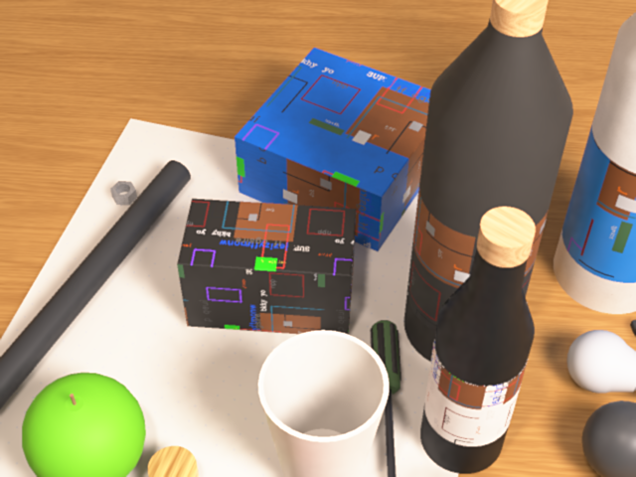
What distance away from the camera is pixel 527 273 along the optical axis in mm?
711

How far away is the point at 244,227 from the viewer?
765 mm

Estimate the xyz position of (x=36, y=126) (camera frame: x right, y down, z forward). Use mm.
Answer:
(-262, -104, 952)

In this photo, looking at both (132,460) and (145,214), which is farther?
(145,214)

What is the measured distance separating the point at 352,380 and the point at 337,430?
0.206 feet

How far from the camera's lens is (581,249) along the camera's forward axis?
0.783m

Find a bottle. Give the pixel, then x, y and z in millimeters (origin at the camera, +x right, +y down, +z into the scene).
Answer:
(485, 155), at (99, -49, 604)

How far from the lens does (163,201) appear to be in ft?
2.831

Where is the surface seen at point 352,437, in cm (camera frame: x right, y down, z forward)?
(2.1, 12.2, 62.4)

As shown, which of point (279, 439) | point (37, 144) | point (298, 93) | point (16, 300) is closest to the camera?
point (279, 439)

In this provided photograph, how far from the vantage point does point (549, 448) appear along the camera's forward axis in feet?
2.415

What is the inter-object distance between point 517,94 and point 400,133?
263 millimetres

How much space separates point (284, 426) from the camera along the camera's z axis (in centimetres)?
62.5

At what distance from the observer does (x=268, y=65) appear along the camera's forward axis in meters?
1.010

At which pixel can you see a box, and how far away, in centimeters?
[338,143], 83.8 centimeters

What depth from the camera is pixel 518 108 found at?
590mm

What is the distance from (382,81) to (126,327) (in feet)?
0.996

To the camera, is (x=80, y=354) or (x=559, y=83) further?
(x=80, y=354)

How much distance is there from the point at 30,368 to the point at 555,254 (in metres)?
0.427
